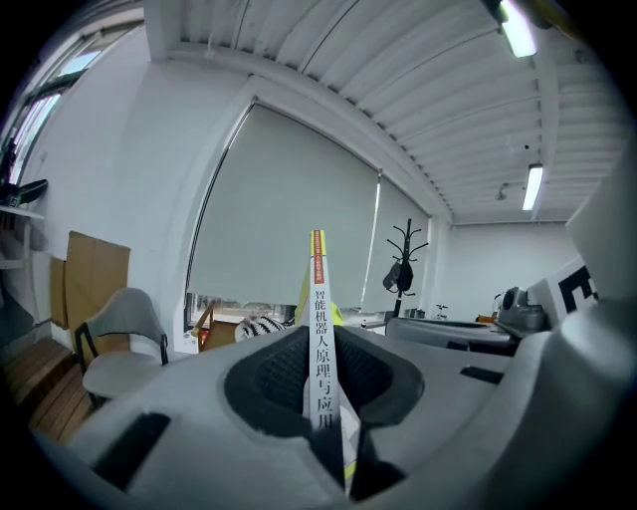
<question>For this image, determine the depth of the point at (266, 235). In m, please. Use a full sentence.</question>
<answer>From where the picture was taken, the point at (266, 235) is about 1.175 m away.</answer>
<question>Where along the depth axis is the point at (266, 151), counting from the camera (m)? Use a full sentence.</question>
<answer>Along the camera's viewing axis, the point at (266, 151) is 1.123 m out.</answer>
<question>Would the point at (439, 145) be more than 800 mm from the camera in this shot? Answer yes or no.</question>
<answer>yes</answer>
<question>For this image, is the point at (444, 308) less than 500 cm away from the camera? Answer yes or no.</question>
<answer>yes</answer>
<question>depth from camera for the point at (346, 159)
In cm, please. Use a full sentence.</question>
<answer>In this image, the depth of the point at (346, 159) is roughly 154.4 cm.</answer>
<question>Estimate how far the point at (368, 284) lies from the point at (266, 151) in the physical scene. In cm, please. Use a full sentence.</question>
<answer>A straight line from the point at (266, 151) to the point at (368, 284) would be 177.5 cm long.</answer>
